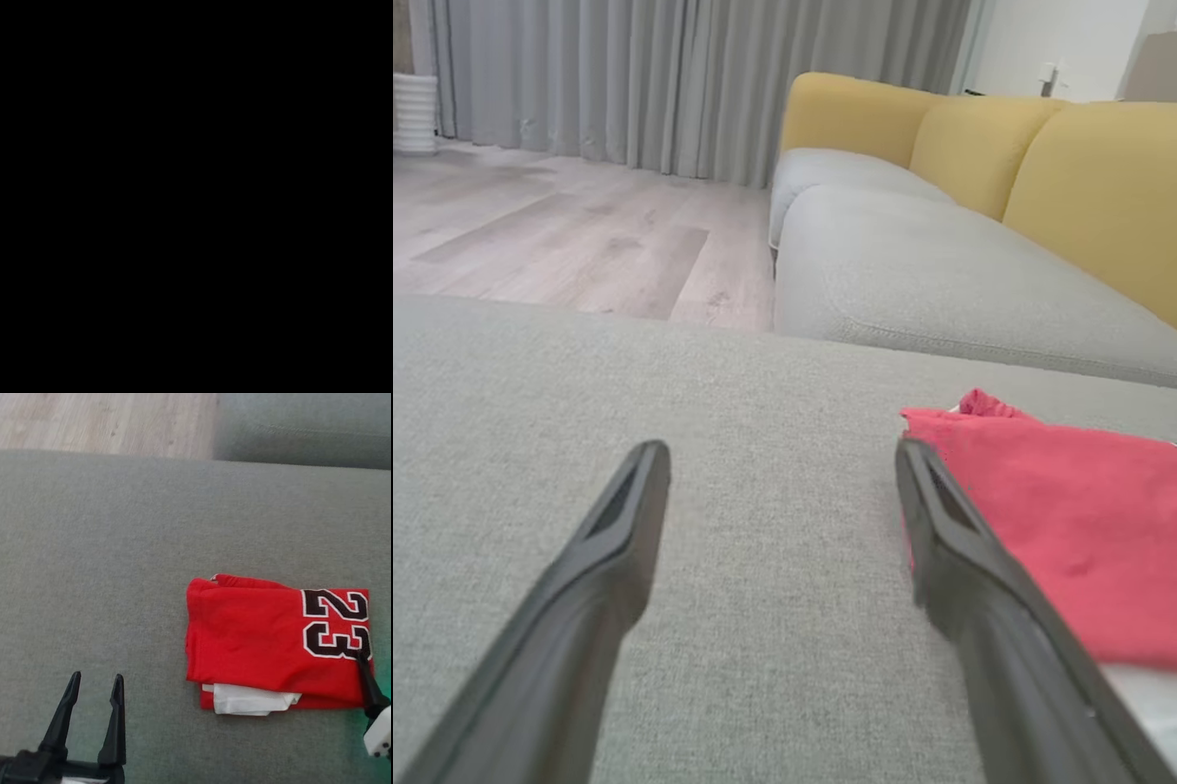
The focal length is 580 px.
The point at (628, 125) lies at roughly 3.50 meters from the camera.
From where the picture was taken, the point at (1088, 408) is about 0.42 meters away.
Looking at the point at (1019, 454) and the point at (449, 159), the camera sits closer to the point at (1019, 454).
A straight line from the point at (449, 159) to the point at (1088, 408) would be 3.37 meters long.
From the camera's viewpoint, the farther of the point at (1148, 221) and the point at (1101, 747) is the point at (1148, 221).
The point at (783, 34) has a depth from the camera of 3.30 meters.
